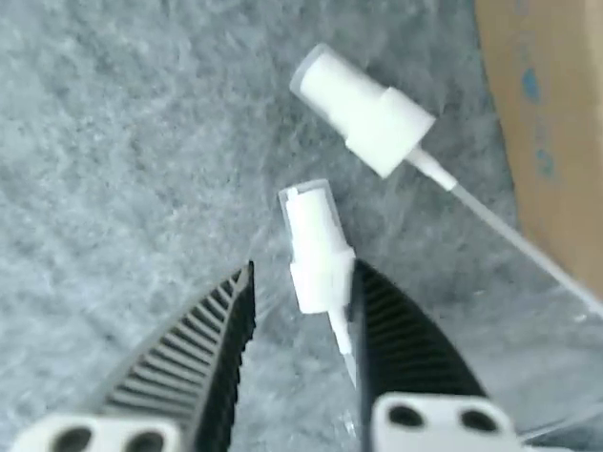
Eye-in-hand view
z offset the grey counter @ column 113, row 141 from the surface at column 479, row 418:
67 mm.
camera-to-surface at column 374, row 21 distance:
133 mm.
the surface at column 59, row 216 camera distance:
149 mm.
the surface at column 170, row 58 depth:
135 mm.
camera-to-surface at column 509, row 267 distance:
158 mm.
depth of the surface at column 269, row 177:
147 mm.
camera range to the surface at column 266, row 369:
165 mm.
